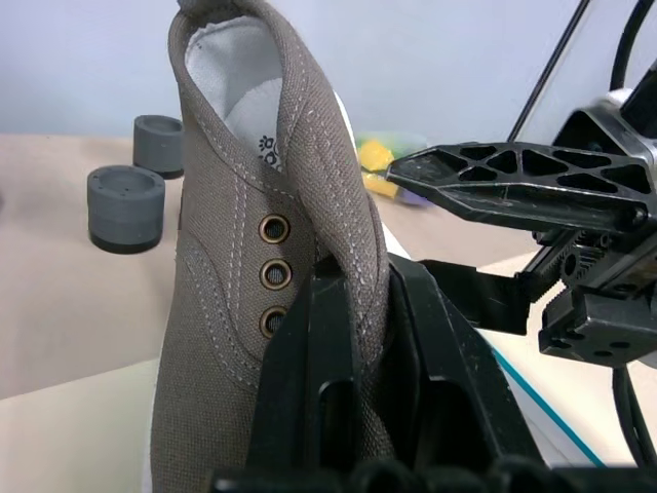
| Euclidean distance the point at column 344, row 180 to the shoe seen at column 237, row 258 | 3.3 cm. |
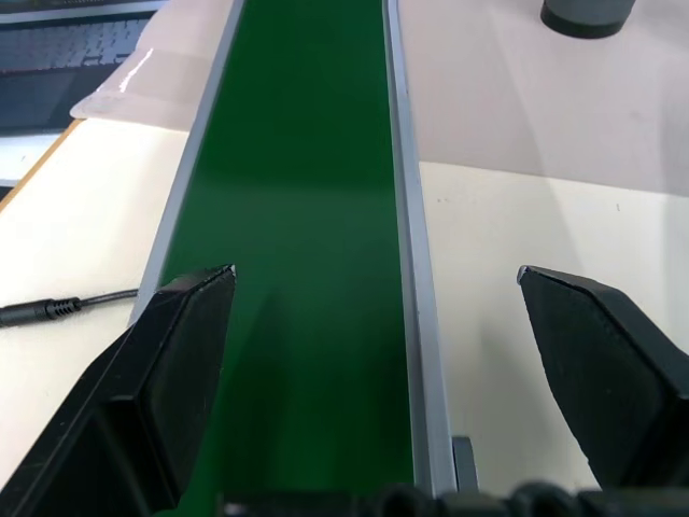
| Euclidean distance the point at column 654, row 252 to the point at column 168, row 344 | 23.6 cm. |
